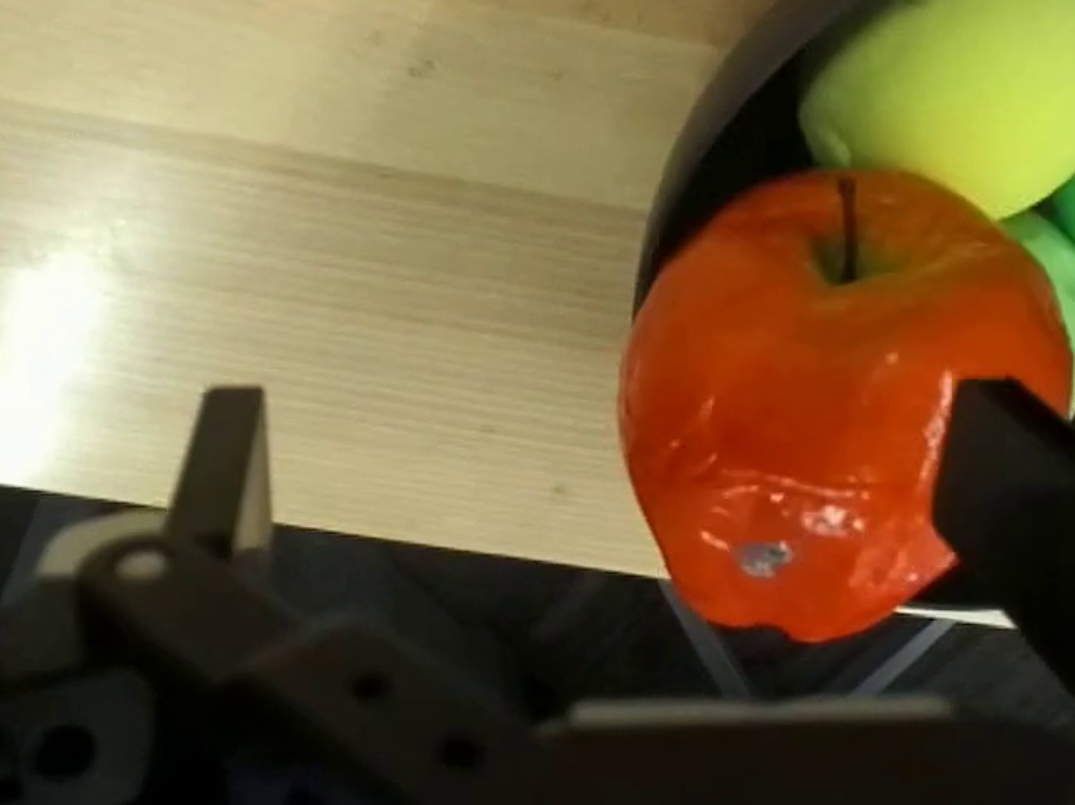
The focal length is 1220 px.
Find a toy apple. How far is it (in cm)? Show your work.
Position in the image: (852, 295)
Endpoints: (678, 588), (965, 202)
Size in pixels = √((965 - 678)² + (588 - 202)²) = 481 px
Physical size ≈ 8.5 cm
Distance from the camera = focal length · physical size / size in pixels = 1220 · 8.5 / 481 = 21.6 cm
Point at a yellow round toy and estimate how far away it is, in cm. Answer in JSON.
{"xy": [962, 95], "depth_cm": 22.6}
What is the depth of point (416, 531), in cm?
37.1
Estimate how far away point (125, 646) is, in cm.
10.6
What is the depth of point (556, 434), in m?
0.348
